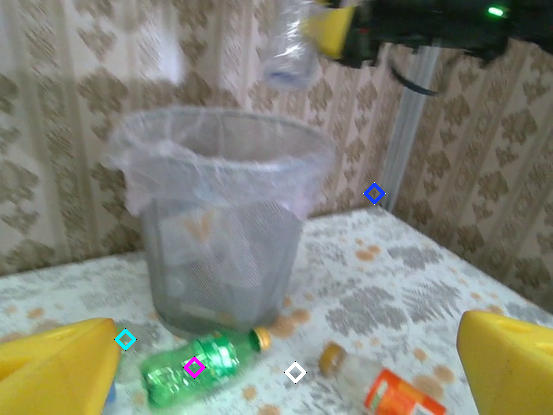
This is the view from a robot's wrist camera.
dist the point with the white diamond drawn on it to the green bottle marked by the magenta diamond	14.1 centimetres
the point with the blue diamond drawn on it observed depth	98.6 centimetres
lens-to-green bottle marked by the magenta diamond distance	38.4 centimetres
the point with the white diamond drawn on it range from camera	45.2 centimetres
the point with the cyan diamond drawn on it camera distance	46.5 centimetres
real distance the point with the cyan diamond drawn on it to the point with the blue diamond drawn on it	75.2 centimetres
